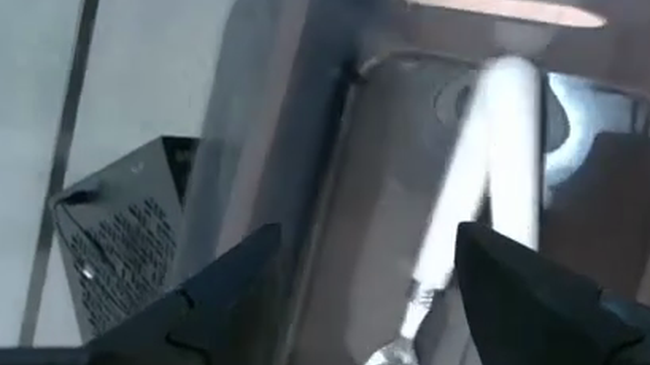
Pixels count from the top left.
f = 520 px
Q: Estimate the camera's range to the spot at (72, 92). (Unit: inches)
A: Around 61.8 in
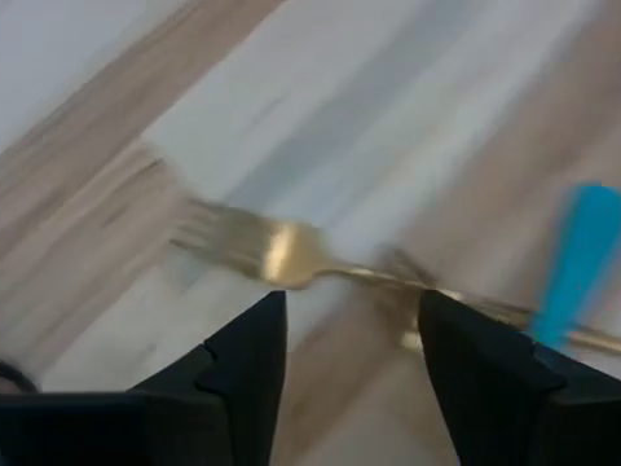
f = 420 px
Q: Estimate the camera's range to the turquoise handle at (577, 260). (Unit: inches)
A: Around 5.8 in
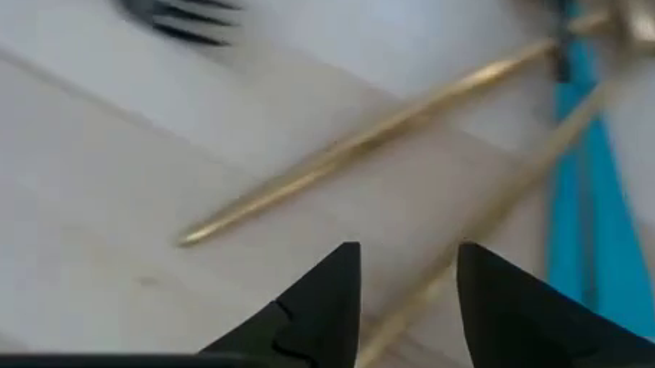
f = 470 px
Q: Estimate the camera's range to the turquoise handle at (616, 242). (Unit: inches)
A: Around 5.4 in
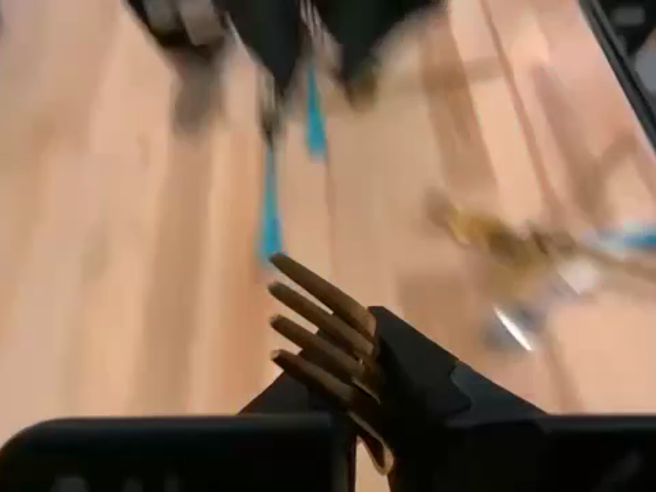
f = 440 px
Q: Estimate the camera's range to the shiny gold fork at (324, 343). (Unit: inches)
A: Around 3.3 in
